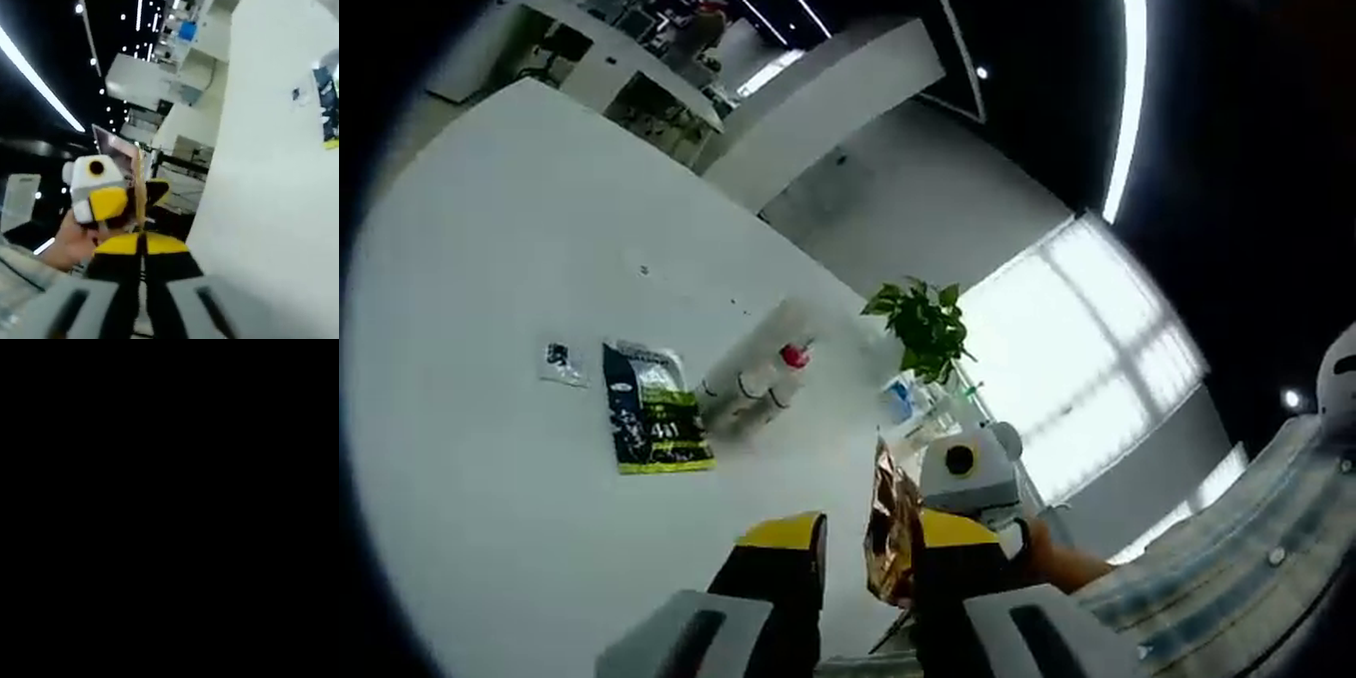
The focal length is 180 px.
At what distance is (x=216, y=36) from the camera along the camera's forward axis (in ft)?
6.67

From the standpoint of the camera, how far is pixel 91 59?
3.16 m

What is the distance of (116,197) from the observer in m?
0.13

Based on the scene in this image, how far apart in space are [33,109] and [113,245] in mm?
3362

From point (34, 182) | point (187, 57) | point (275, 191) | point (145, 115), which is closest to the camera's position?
point (275, 191)

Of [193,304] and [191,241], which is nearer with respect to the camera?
[193,304]

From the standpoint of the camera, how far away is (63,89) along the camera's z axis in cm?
297.2

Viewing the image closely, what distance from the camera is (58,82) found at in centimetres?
267.7

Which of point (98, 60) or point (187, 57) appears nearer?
point (187, 57)

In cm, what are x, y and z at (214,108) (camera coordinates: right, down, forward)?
(77.4, -100.2, 284.3)

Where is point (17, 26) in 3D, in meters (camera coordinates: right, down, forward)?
(-1.860, -1.805, 1.075)

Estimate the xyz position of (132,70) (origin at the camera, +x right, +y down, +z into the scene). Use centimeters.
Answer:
(-90.7, -258.7, 413.3)

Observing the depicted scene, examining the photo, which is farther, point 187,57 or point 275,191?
point 187,57

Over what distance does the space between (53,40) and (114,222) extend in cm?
325.6

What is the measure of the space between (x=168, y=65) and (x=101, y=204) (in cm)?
395.4

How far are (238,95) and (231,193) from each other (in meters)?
0.32

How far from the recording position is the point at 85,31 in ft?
7.75

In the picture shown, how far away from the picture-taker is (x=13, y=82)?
5.137 feet

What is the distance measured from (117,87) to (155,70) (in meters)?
1.12

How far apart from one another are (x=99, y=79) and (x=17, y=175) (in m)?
3.36

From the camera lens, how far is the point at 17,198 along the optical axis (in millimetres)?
2080

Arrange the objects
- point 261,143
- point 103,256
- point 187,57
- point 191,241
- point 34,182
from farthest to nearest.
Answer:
point 187,57 → point 34,182 → point 191,241 → point 261,143 → point 103,256

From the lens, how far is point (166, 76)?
164.34 inches
